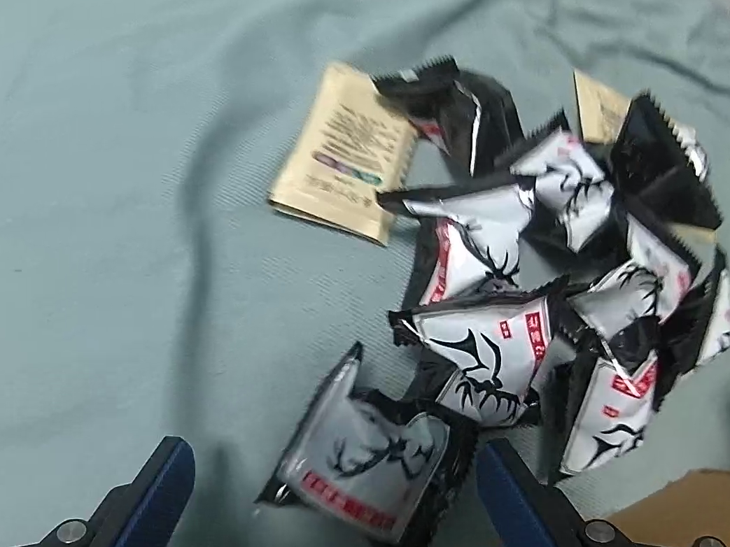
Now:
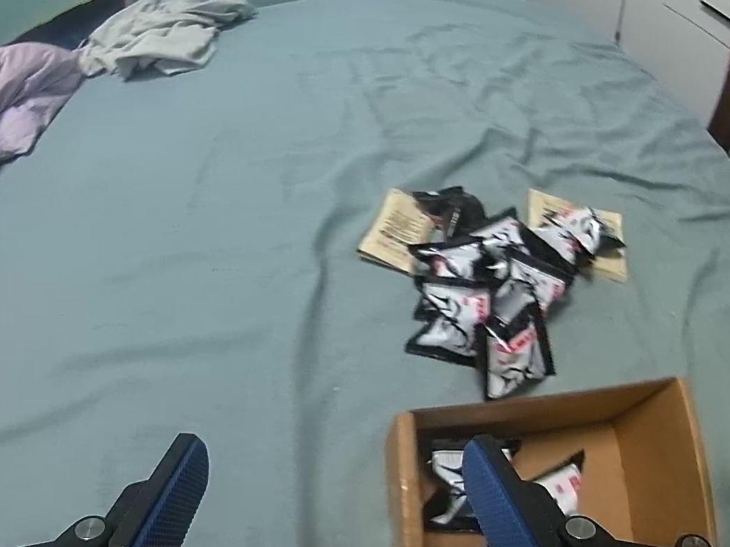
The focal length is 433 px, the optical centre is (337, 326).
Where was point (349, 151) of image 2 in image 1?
[252, 4]
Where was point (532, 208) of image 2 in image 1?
[583, 105]
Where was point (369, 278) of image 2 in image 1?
[296, 259]
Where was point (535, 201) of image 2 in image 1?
[584, 93]
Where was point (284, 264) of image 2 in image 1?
[129, 244]
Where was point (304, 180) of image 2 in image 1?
[170, 62]
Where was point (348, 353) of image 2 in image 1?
[270, 435]
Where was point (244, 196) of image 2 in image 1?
[69, 111]
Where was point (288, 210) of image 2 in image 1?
[137, 125]
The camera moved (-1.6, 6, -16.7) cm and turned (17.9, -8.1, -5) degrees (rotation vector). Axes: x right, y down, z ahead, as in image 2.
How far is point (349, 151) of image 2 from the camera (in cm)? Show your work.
In image 1: (252, 4)
Lens distortion: too large to triangulate
Estimated depth: about 40.2 cm
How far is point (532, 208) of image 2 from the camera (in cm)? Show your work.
In image 1: (583, 105)
Lens distortion: too large to triangulate
Estimated depth: about 34.7 cm
